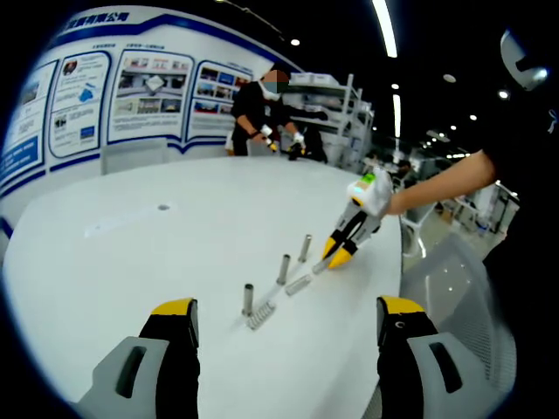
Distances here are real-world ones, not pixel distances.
Q: How far is the spot at column 203, row 216 from the spot at column 353, row 102?
A: 3.079 m
Q: depth of the spot at column 142, row 117
A: 1.331 m
Q: The spot at column 237, row 231 vs the spot at column 240, row 70, which is nearer the lens?
A: the spot at column 237, row 231
Q: What's the camera-distance offset of the spot at column 353, row 102 beyond the spot at column 307, row 353?
A: 2.322 m
